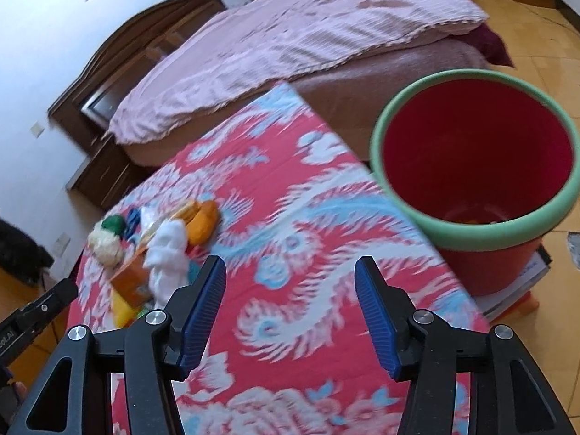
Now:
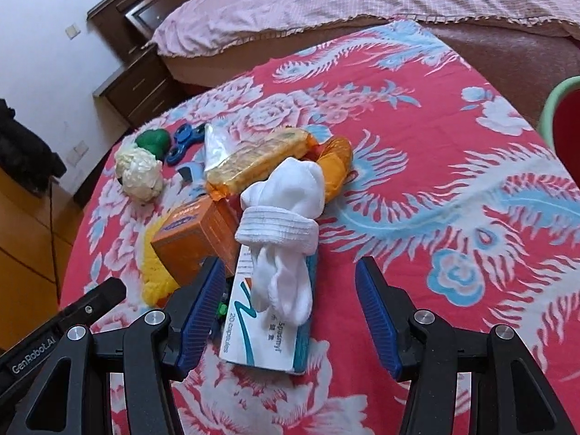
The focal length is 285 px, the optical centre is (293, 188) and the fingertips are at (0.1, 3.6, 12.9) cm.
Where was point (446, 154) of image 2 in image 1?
[276, 192]
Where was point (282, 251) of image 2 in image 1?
[162, 270]
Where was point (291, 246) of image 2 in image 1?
[166, 266]
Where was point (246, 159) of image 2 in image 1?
[158, 225]
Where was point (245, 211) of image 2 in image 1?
[146, 253]
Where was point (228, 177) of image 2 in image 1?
[147, 237]
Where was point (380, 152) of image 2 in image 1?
[239, 202]
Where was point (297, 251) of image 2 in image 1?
[171, 268]
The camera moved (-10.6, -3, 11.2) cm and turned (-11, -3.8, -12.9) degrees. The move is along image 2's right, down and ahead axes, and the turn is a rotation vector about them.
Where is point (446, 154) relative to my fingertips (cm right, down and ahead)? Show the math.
Match in image 1: (276, 192)
Lens distortion: too large to triangulate
Depth ≈ 18.8 cm
Right of the camera ≈ 11.4 cm
Down from the camera ≈ -2.5 cm
From the fingertips = (right, down, depth) - fingertips = (11.4, -2.5, 18.8) - (0.1, 3.6, 12.9) = (11.3, -6.1, 5.9) cm
Between the fingers? no
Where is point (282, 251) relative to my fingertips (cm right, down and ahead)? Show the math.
Match in image 1: (162, 270)
Lens distortion: too large to triangulate
Depth ≈ 13.4 cm
Right of the camera = (x - centre x) · depth / focal length = (282 - 293) · 13.4 / 285 = -0.5 cm
Down from the camera = (y - centre y) · depth / focal length = (251 - 188) · 13.4 / 285 = 3.0 cm
From the fingertips = (right, down, depth) - fingertips = (-0.5, 3.0, 13.4) - (0.1, 3.6, 12.9) = (-0.6, -0.6, 0.5) cm
Between the fingers? maybe
